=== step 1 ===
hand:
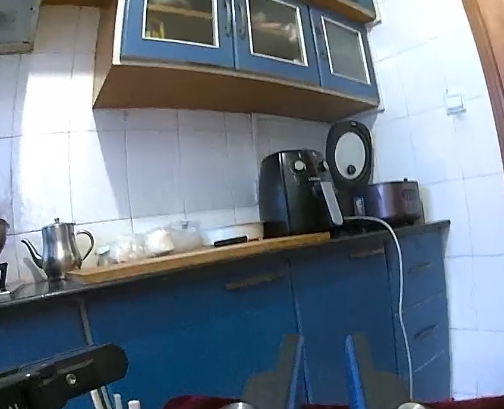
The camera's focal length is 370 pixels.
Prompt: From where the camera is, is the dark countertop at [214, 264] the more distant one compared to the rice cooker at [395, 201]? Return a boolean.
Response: false

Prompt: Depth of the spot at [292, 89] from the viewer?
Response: 4.1 feet

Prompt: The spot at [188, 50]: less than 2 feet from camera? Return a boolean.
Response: false

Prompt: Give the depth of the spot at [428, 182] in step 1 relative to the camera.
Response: 4.4 feet

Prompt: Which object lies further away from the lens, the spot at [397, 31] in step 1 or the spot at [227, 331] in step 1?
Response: the spot at [397, 31] in step 1

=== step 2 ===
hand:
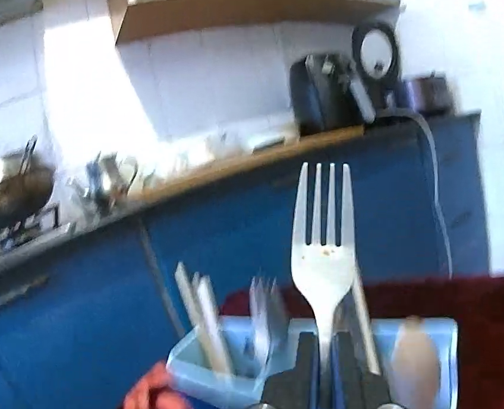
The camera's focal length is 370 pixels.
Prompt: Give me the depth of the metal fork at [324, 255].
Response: 0.4 feet

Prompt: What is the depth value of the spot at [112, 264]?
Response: 2.2 feet

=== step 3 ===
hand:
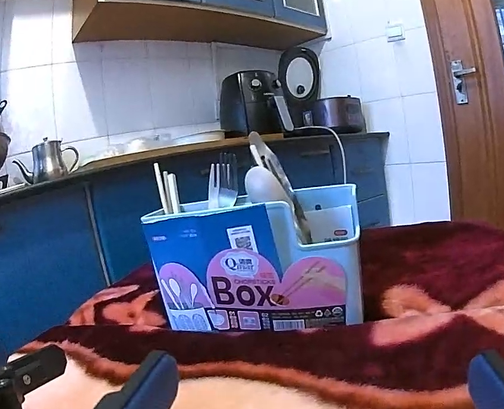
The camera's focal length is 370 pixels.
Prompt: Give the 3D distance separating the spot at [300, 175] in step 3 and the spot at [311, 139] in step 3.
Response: 0.4 feet

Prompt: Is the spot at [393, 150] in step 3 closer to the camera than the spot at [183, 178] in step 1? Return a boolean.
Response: false

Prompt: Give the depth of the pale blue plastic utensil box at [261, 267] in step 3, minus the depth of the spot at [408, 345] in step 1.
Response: -2.6 feet

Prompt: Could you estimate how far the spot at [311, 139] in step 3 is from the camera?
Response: 3.9 feet

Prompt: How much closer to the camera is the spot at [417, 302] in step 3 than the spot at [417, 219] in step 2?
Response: 2.5 feet

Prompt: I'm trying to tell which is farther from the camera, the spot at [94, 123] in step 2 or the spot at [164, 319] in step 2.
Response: the spot at [94, 123] in step 2

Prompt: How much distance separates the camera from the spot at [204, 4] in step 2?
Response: 3.3 feet

